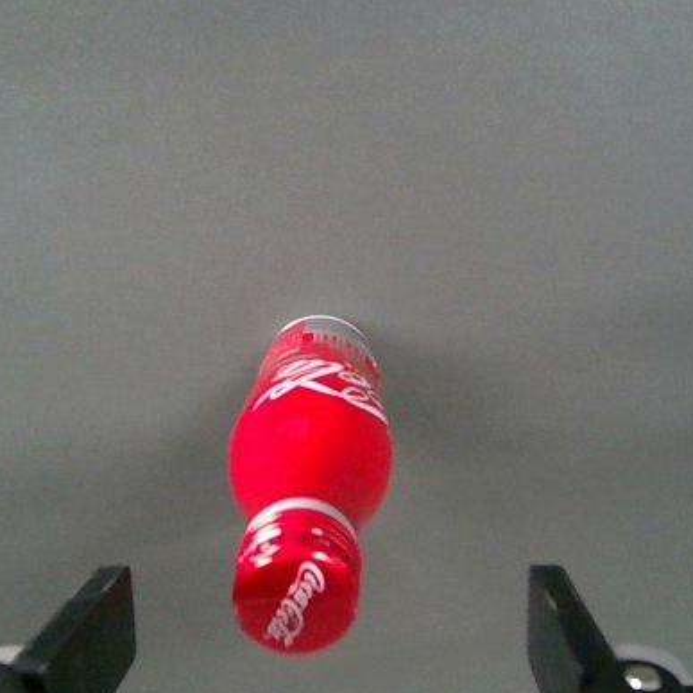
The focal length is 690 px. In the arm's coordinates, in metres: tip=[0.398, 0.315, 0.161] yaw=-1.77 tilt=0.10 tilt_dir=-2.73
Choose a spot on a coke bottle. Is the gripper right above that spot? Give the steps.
Coke bottle: at (308, 486)
Where the gripper would land: (322, 580)
Gap right in the image ≈ -0.003 m
Gap up in the image ≈ 0.011 m
Image right, in the arm's axes = (cos(yaw), sin(yaw)) = (cos(-1.77), sin(-1.77)) = (-0.198, -0.980)
Image up, in the arm's axes = (-sin(yaw), cos(yaw)) = (0.980, -0.198)
Move = gap right · image right + gap up · image up = -0.003 · (-0.198, -0.980) + 0.011 · (0.980, -0.198) = (0.011, 0.001) m
New position = tip + move = (0.398, 0.315) + (0.011, 0.001) = (0.409, 0.316) m
Length of the move = √(0.011² + 0.001²) = 0.011 m
Lined up (within 0.02 m)? 0.011 < 0.02, so yes
